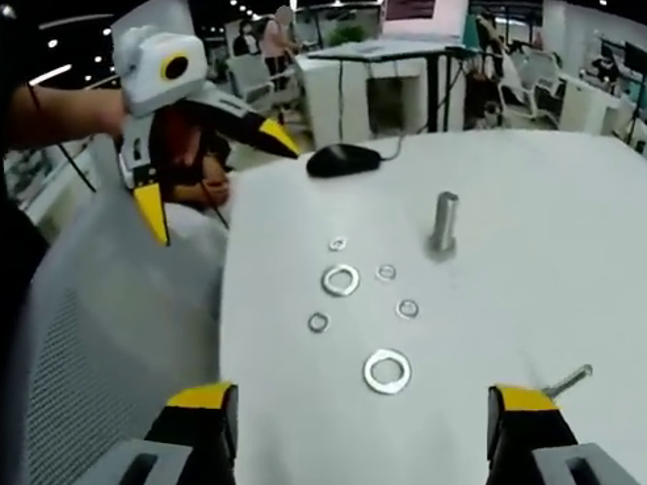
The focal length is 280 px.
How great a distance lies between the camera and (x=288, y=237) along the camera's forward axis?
1.046 feet

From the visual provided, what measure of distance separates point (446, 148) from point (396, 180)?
0.146 m

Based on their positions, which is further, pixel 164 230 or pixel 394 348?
pixel 394 348

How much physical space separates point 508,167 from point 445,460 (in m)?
0.427

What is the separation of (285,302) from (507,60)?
2.283 meters

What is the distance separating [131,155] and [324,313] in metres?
0.219

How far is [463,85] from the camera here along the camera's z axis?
65.32 inches

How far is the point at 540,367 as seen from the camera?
0.154 meters

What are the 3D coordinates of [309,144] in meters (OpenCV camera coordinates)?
(-0.139, -0.868, 2.370)

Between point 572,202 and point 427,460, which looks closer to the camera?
point 427,460

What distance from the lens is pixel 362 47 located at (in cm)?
53.8

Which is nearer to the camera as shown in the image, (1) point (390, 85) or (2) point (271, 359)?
(2) point (271, 359)

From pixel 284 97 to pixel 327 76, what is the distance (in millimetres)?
757

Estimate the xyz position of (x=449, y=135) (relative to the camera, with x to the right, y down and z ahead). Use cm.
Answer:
(23.7, -21.3, 47.4)

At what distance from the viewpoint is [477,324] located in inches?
7.80

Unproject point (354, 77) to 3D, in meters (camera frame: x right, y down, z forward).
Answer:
(0.187, -1.139, 1.671)

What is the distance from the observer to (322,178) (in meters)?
0.407

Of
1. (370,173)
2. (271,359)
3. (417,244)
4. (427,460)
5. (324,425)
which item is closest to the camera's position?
(427,460)

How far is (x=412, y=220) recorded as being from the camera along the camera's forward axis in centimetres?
30.5

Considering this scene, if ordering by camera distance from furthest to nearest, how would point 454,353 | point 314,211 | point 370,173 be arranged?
point 370,173
point 314,211
point 454,353

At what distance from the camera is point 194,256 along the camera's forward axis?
28.5 cm

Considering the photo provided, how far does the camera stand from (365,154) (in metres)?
0.401

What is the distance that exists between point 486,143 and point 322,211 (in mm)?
354
